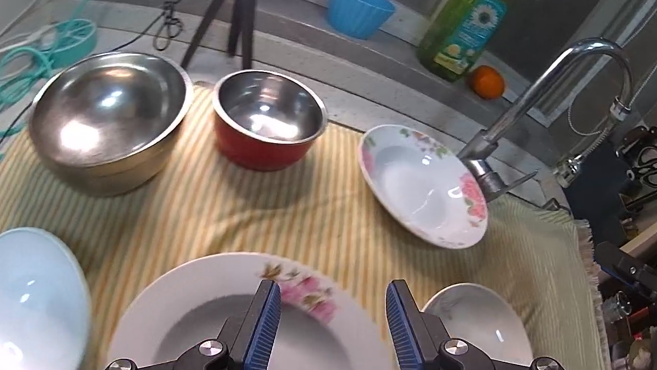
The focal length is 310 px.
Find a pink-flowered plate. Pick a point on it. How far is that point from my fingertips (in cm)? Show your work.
Where the fingertips would meet: at (333, 288), depth ≈ 13.1 cm
Pink-flowered plate: at (411, 172), depth ≈ 38.8 cm
Forward = object depth - fingertip depth = 38.8 - 13.1 = 25.7 cm
Right of the fingertips ≈ 9.8 cm
Down from the fingertips ≈ -7.7 cm
Distance = √(forward² + right² + down²) = √(25.7² + 9.8² + (-7.7)²) = 28.6 cm
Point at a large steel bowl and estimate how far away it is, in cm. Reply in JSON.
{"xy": [105, 121], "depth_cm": 22.3}
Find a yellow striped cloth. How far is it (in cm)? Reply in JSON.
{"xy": [315, 211], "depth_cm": 29.6}
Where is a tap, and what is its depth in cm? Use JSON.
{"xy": [482, 144], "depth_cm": 40.1}
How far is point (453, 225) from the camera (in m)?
0.35
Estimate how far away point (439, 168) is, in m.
0.40
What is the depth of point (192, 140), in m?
0.28
